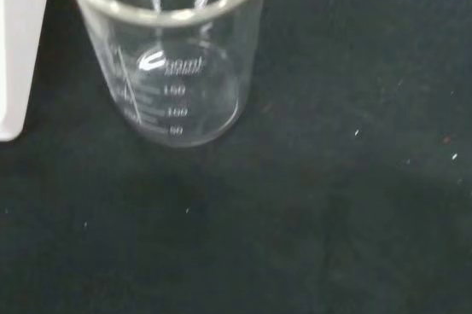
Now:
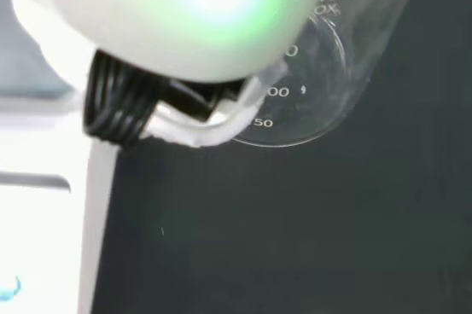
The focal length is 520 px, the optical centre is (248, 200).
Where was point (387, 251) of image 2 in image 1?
[344, 46]
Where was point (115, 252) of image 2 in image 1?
[59, 38]
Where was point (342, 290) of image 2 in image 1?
[289, 85]
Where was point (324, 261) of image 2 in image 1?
[275, 55]
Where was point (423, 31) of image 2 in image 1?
out of view
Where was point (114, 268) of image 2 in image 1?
[58, 54]
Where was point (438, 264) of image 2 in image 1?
[395, 61]
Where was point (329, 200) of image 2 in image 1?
out of view
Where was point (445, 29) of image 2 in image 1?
out of view
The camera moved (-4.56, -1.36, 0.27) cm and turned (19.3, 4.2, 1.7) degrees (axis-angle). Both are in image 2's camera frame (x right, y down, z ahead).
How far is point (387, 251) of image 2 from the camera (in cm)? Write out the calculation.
Same point in image 1: (344, 46)
Lens distortion: small
With the camera's turn undone = (344, 46) rotated by (-19.3, -4.2, -1.7) degrees = (300, 224)
Disparity in x = 300 - 387 = -87 px
Pixels from centre = 300 - 248 = 52 px
Depth = (focal length · move right - pixels from centre · move ahead) / disparity = (520 · (-4.56) - 52 · 0.27) / (-87) = (-2371.2 - 14.04) / (-87) = -2385.24 / (-87) = 27.4 cm
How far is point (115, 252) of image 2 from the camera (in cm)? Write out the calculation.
Same point in image 1: (59, 38)
Lens distortion: small
With the camera's turn undone = (59, 38) rotated by (-19.3, -4.2, -1.7) degrees = (22, 222)
Disparity in x = 22 - 115 = -93 px
Pixels from centre = 22 - 248 = -226 px
Depth = (focal length · move right - pixels from centre · move ahead) / disparity = (520 · (-4.56) - (-226) · 0.27) / (-93) = (-2371.2 - (-61.02)) / (-93) = -2310.18 / (-93) = 24.8 cm
